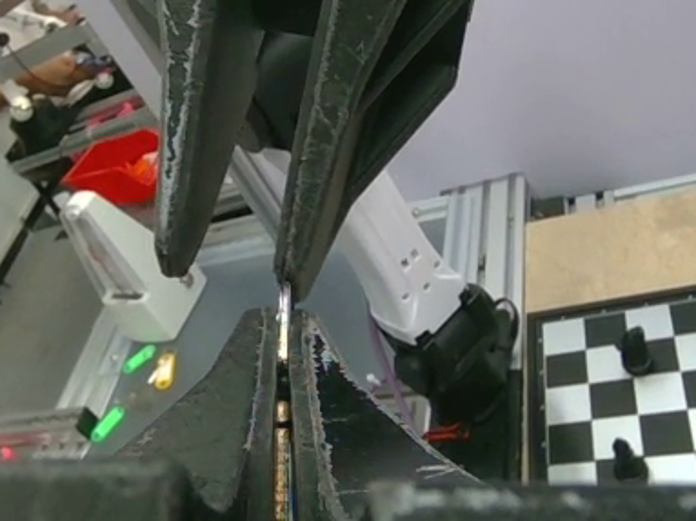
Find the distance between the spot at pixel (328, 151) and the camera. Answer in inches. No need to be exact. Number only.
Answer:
6
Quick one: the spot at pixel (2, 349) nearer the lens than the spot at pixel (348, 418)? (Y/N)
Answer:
N
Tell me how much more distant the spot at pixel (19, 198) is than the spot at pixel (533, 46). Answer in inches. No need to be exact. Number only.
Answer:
93
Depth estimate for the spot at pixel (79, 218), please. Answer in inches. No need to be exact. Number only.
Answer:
35
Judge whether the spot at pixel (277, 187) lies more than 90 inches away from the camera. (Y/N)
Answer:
N
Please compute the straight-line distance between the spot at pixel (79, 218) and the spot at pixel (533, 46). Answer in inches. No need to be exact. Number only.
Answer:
21
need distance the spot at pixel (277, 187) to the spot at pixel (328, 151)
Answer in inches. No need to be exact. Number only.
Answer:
32
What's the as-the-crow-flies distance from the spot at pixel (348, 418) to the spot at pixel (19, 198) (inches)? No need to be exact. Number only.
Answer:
133
